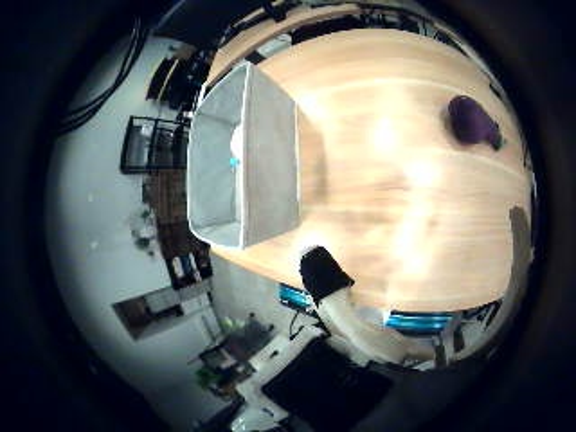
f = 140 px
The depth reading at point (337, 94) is 22 cm.
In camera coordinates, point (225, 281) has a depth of 202 cm.
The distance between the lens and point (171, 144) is 172 cm.
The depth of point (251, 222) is 18 cm.
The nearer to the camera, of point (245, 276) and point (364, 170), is point (364, 170).
